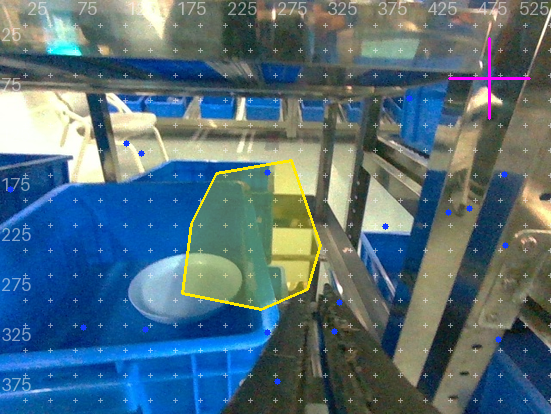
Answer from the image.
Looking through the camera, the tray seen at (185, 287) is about 60.2 centimetres away.
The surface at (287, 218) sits 110.6 centimetres from the camera.
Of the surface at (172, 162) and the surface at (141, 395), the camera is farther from the surface at (172, 162).
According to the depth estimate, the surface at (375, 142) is 96.3 centimetres from the camera.
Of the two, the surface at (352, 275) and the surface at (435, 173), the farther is the surface at (352, 275).
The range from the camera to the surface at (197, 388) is 27.1 centimetres.
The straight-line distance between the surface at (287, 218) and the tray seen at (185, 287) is 54.9 centimetres.
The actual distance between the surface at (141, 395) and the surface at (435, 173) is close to 30.1 centimetres.
